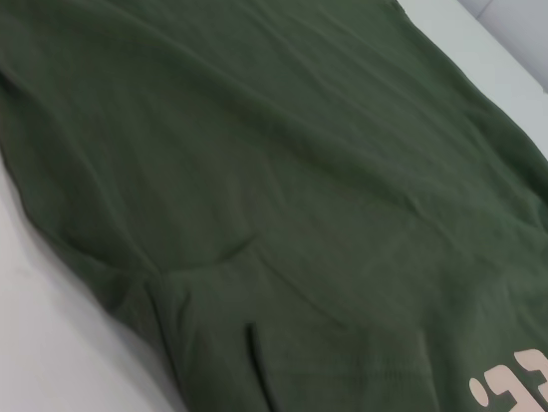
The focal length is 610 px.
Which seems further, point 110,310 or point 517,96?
point 517,96

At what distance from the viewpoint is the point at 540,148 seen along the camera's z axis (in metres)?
0.66

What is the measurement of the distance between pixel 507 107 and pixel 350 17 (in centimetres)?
22.8

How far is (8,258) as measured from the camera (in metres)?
0.20

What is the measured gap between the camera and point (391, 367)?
0.26 meters

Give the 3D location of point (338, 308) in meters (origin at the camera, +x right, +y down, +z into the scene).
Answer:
(0.029, 0.047, 0.273)

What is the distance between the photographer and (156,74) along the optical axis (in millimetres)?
326

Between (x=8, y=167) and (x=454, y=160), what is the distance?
1.166 feet

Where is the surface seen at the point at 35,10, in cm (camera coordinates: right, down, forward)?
(-11.9, -9.7, 30.9)

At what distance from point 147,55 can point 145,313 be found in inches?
6.71

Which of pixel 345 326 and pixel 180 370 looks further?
pixel 345 326

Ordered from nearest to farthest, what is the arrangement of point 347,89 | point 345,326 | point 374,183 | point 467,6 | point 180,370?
point 180,370 → point 345,326 → point 374,183 → point 347,89 → point 467,6

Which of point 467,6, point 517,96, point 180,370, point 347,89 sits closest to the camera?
point 180,370

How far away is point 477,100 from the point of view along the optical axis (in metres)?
0.61

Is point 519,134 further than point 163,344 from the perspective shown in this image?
Yes

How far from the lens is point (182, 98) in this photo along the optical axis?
1.068 feet

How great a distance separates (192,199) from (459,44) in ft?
2.05

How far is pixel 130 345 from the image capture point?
205 mm

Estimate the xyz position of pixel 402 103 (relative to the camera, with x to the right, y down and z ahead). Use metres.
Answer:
(0.108, -0.087, 0.514)

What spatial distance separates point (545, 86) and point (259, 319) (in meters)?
0.84

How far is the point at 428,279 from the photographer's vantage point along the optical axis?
0.33 metres

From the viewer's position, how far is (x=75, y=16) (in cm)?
32.3

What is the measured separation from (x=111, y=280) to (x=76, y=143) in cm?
6.6
